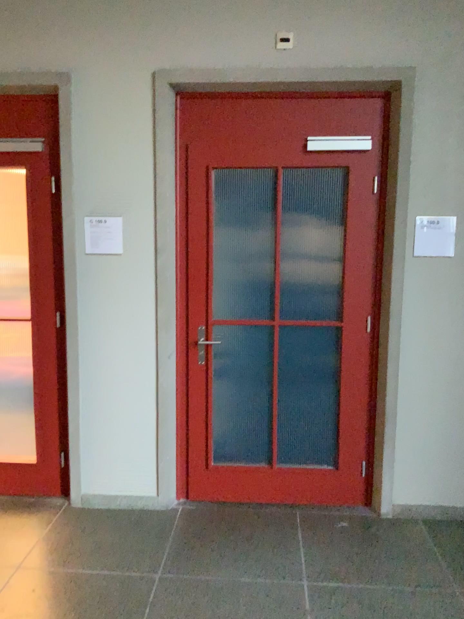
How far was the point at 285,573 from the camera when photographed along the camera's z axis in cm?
247

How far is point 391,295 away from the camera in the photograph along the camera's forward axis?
285 centimetres

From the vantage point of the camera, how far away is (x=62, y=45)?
9.18 ft

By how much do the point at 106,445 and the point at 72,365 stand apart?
20.1 inches

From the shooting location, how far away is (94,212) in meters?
2.89

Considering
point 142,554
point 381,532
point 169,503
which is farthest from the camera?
point 169,503

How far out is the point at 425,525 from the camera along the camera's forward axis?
114 inches

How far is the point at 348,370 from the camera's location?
2.96 meters

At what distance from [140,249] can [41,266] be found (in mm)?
619

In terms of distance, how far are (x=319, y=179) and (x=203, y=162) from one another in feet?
2.15

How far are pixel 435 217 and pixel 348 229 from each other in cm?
46

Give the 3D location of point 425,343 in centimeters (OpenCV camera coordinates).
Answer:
(108, 23, 286)

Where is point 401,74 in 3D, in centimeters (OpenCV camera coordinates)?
(89, -120, 270)

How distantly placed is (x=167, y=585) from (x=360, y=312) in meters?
1.70

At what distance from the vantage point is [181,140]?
2.88 metres

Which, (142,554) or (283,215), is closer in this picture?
(142,554)

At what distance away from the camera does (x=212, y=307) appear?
3.17 m

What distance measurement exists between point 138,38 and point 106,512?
2656 mm

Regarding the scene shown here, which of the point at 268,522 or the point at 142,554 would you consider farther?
the point at 268,522

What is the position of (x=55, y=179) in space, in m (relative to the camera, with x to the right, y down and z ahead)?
(-1.01, -0.71, 2.96)

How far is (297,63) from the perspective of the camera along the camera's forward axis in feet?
8.95

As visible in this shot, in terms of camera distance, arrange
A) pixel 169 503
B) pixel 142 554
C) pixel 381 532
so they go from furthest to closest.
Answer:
pixel 169 503 > pixel 381 532 > pixel 142 554
